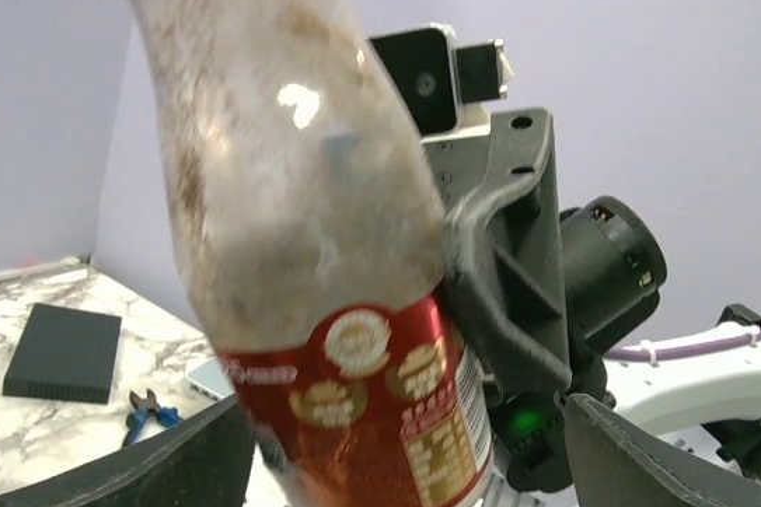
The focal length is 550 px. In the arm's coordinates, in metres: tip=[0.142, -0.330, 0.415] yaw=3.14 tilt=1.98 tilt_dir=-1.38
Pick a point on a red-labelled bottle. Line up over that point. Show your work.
Red-labelled bottle: pixel (307, 210)
Spot straight below the gripper: (410, 406)
Gap right in the image ≈ -0.038 m
Gap up in the image ≈ -0.036 m (measured parallel to the ground, though from here the point appears above the landing spot)
Image right, in the arm's axes = (cos(yaw), sin(yaw)) = (cos(3.14), sin(3.14)) = (-1.000, 0.002)
Image up, in the arm's axes = (-sin(yaw), cos(yaw)) = (-0.002, -1.000)
Move = gap right * image right + gap up * image up = -0.038 * (-1.000, 0.002) + (-0.036) * (-0.002, -1.000) = (0.038, 0.036) m
Goal = tip + move = (0.142, -0.330) + (0.038, 0.036) = (0.180, -0.294) m
Distance to move = sqrt(0.038^2 + 0.036^2) = 0.052 m
Lined up before the move (within 0.02 m)? 0.052 >= 0.02, so no
